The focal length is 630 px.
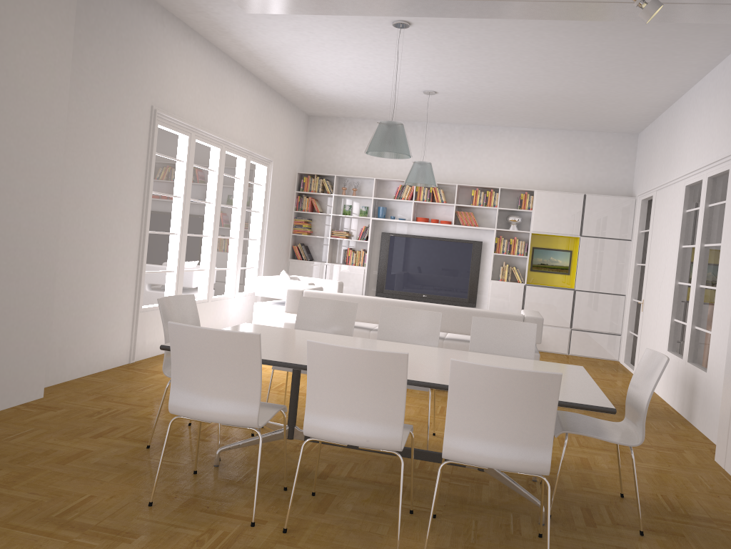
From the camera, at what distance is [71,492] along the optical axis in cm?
319

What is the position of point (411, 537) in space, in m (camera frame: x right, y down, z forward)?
(0.22, 1.34, 3.07)

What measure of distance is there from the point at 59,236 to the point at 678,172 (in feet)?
21.5

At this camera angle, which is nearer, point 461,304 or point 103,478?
point 103,478

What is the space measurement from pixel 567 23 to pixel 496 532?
171 inches

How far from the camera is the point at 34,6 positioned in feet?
14.1

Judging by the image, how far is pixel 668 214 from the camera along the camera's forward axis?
759 centimetres

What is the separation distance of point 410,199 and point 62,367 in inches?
250

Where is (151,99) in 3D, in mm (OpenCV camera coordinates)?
(-2074, -1571, 6139)

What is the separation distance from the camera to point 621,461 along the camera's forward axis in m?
4.60

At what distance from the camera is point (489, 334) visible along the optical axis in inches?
186

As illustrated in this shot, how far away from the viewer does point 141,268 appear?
622 centimetres

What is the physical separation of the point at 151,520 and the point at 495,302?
7.61m

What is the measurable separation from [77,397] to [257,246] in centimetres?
466

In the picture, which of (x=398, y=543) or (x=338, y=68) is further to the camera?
(x=338, y=68)

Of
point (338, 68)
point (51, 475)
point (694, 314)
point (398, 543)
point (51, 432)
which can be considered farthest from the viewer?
point (338, 68)

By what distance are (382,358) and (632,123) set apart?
7.77 metres

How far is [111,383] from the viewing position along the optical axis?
5.39 meters

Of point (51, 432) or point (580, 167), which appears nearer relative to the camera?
point (51, 432)

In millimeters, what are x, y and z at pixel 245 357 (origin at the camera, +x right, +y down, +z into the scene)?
(-567, 457, 2999)

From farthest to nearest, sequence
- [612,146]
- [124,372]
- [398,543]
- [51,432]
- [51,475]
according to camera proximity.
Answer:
[612,146] > [124,372] > [51,432] > [51,475] > [398,543]

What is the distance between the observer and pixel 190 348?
3044mm

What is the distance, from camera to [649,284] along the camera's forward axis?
815cm
